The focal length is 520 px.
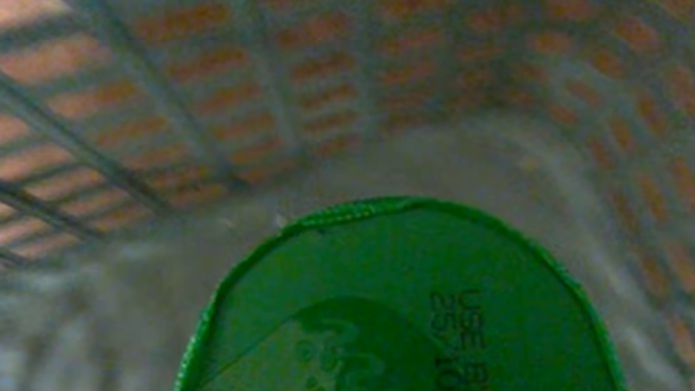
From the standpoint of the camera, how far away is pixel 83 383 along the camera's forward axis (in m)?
0.266

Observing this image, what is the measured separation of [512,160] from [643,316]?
0.343 ft

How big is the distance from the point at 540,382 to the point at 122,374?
0.813 feet

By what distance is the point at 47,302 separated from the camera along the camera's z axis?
274mm

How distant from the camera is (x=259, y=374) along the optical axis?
76 mm

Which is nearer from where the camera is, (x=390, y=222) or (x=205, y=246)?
(x=390, y=222)

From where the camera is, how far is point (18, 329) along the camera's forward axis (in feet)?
0.894

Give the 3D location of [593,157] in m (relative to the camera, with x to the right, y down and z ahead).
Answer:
(0.121, -0.019, 0.244)

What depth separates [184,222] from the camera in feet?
0.900

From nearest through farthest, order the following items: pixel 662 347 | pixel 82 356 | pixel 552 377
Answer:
pixel 552 377 → pixel 662 347 → pixel 82 356

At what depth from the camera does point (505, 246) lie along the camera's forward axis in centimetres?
7.5

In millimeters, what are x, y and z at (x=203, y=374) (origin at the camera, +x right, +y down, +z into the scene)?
(-21, 26, 77)

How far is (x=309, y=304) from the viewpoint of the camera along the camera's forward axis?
0.078 metres

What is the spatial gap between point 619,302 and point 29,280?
29.9 centimetres

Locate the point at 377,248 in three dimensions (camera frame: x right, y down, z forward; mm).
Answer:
(5, 8, 79)

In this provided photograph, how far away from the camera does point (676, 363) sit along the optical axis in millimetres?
226

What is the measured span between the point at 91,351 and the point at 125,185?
3.79 inches

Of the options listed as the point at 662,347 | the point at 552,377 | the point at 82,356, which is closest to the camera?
the point at 552,377

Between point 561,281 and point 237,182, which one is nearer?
point 561,281

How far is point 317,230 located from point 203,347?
0.024m

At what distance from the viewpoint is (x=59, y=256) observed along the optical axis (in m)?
0.268

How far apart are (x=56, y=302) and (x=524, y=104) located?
25.9 cm

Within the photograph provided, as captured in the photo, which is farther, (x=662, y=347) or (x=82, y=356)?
(x=82, y=356)
